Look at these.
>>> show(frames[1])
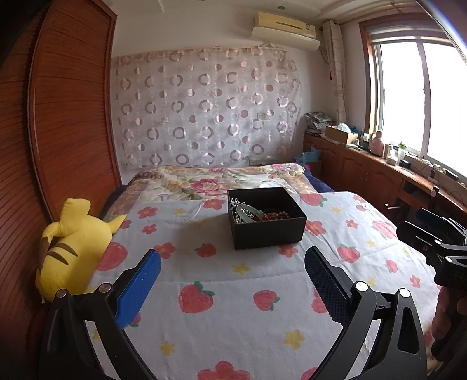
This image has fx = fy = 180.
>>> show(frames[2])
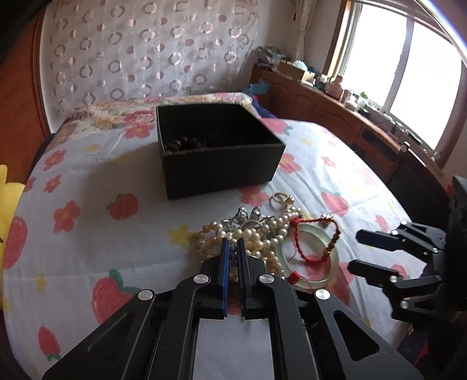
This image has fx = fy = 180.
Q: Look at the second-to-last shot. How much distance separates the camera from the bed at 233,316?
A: 0.19 m
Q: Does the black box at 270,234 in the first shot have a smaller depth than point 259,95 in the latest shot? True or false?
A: true
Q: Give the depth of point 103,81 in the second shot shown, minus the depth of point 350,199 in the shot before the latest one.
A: 0.69 m
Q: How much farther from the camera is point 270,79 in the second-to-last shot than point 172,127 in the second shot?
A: 1.55 m
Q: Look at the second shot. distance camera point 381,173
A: 1.02 m
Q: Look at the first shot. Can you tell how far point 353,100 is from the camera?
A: 1.58 m
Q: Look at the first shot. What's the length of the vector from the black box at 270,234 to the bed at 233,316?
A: 0.15 m
